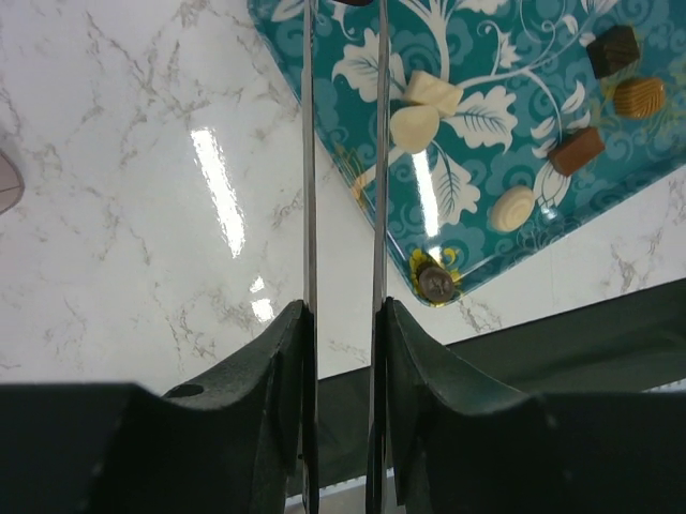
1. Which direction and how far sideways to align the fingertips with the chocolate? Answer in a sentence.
It's 0.168m right.
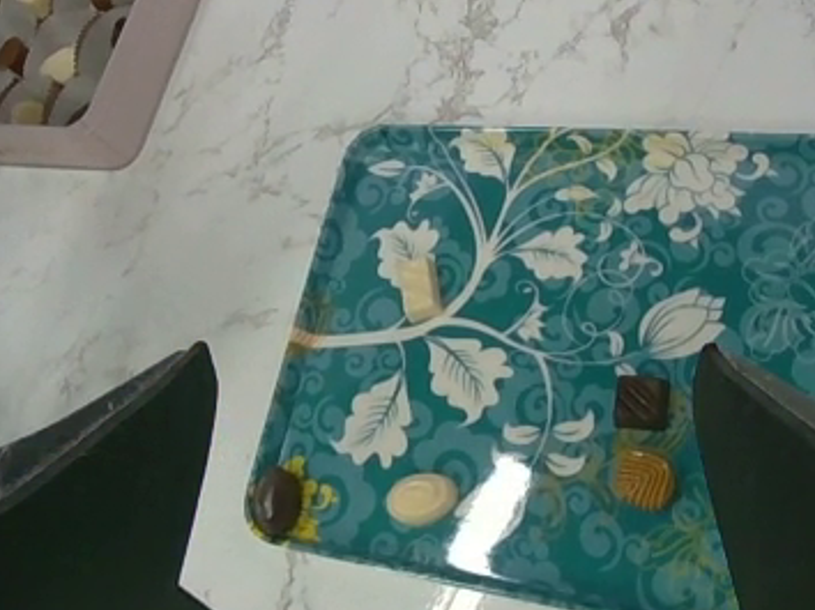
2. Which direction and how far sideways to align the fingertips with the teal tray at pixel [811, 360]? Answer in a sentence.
It's 0.180m right.
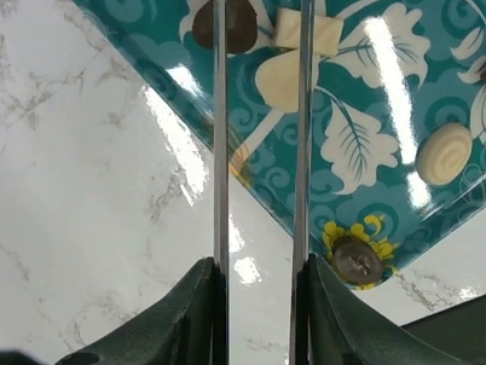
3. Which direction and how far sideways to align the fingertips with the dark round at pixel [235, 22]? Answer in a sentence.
It's 0.013m left.
